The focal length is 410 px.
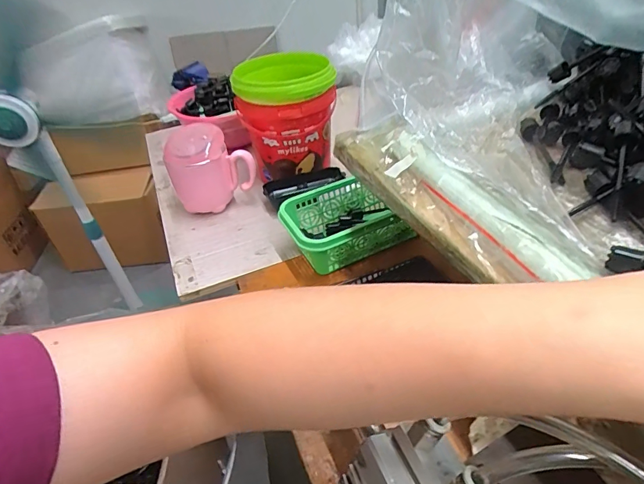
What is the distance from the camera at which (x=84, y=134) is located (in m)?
1.263

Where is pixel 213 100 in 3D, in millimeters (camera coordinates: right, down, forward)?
(-179, -231, 675)

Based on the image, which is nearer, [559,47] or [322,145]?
[559,47]

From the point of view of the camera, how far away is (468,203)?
271 millimetres

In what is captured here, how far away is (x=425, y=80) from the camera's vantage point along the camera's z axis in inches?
12.05

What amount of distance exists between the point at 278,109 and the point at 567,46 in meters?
0.313

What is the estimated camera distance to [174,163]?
50.6 centimetres

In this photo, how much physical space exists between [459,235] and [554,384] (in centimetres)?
14.1

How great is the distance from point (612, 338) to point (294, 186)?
1.543 ft

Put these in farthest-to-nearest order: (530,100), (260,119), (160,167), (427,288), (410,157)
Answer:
1. (160,167)
2. (260,119)
3. (530,100)
4. (410,157)
5. (427,288)

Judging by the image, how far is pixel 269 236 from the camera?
0.512 m

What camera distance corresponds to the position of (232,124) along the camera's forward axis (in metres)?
0.650

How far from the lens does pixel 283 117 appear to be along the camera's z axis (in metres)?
0.509

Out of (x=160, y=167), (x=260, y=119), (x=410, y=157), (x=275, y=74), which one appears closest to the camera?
(x=410, y=157)

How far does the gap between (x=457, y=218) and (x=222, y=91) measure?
52.5 cm

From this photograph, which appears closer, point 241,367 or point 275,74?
point 241,367

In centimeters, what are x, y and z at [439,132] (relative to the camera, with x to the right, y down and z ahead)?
(8.5, -7.9, 29.7)

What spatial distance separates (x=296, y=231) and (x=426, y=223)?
16.5 cm

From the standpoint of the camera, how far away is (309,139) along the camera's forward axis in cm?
53.9

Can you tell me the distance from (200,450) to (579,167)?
2.093 feet

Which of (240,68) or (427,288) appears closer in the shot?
(427,288)

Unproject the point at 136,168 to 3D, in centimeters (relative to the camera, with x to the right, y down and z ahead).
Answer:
(-67.3, -26.7, 149.5)

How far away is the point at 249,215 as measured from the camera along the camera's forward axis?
0.547 metres
